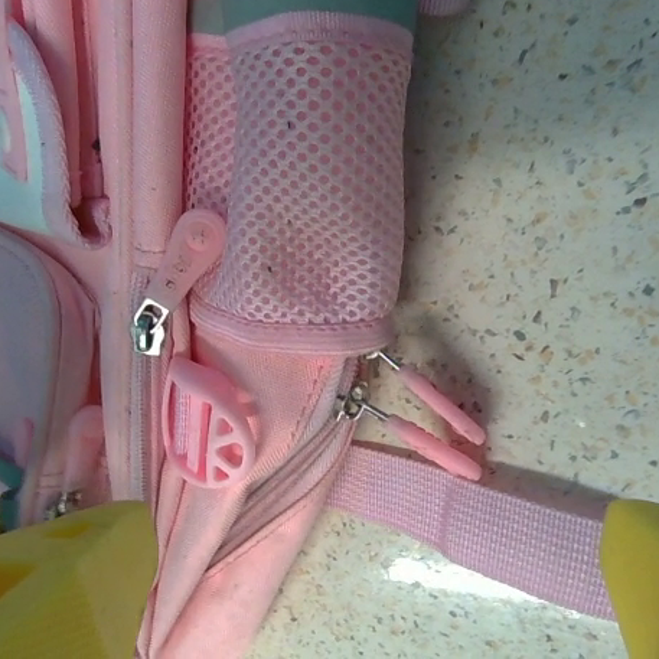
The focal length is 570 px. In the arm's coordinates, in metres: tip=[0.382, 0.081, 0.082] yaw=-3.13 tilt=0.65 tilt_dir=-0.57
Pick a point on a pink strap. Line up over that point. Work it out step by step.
Pink strap: at (511, 521)
Going straight down, the gripper lands at: (518, 417)
Offset right in the image ~ -0.001 m
Offset up in the image ~ -0.029 m
Image right, in the arm's axes = (cos(yaw), sin(yaw)) = (cos(-3.13), sin(-3.13)) = (-1.000, -0.012)
Image up, in the arm's axes = (-sin(yaw), cos(yaw)) = (0.012, -1.000)
Move = offset right * image right + offset up * image up = -0.001 * (-1.000, -0.012) + (-0.029) * (0.012, -1.000) = (0.001, 0.029) m
Goal = tip + move = (0.382, 0.081) + (0.001, 0.029) = (0.383, 0.110) m
Length of the move = sqrt(0.001**2 + 0.029**2) = 0.029 m
Lined up before the move (within 0.02 m)? 0.029 >= 0.02, so no
